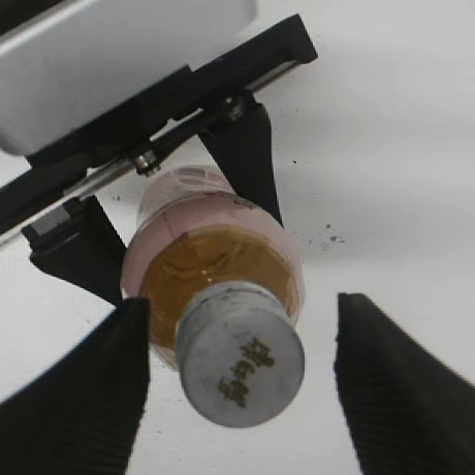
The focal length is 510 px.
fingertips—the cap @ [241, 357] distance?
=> 1.5 cm.
